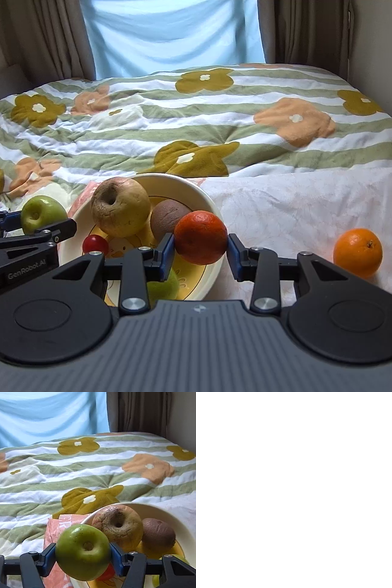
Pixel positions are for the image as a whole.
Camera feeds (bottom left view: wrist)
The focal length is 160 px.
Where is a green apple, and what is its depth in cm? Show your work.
Position in the image: (83, 551)
Endpoints: (59, 536), (106, 568)
Size in the image = √((106 − 59)² + (568 − 536)²) = 57 px
Actual size ≈ 4.8 cm
Distance = focal length × actual size / size in the image = 160 × 4.8 / 57 = 13.5 cm
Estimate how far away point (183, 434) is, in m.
1.04
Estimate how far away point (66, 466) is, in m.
0.81
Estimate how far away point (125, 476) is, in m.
0.72
